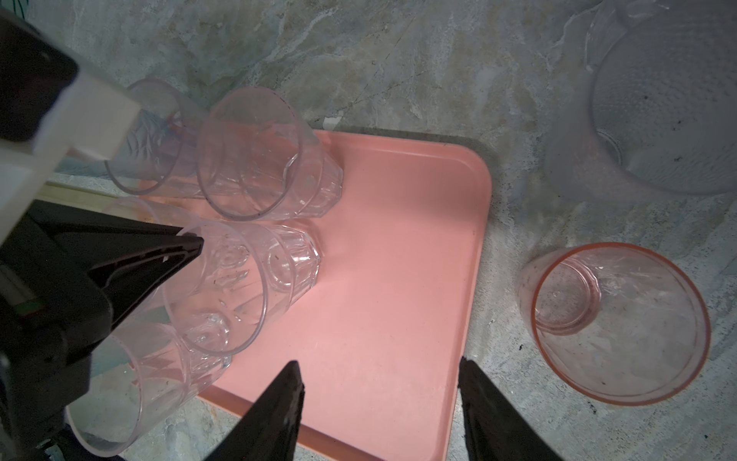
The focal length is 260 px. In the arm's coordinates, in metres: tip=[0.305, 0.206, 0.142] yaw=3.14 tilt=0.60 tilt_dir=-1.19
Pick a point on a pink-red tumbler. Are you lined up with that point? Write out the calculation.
Pink-red tumbler: pixel (615, 323)
Spot straight below the gripper: (415, 304)
Gap right in the picture ≈ 0.139 m
Gap up in the picture ≈ -0.003 m
Picture right, in the arm's axes = (cos(yaw), sin(yaw)) = (cos(3.14), sin(3.14)) = (-1.000, 0.002)
Picture up, in the arm's axes = (-sin(yaw), cos(yaw)) = (-0.002, -1.000)
Move = gap right × picture right + gap up × picture up = 0.139 × (-1.000, 0.002) + (-0.003) × (-0.002, -1.000) = (-0.139, 0.003) m
New position = tip + move = (0.305, 0.206) + (-0.139, 0.003) = (0.166, 0.209) m
Distance to move = √((-0.139)² + 0.003²) = 0.139 m
Lined up (within 0.02 m)? 0.139 ≥ 0.02, so no
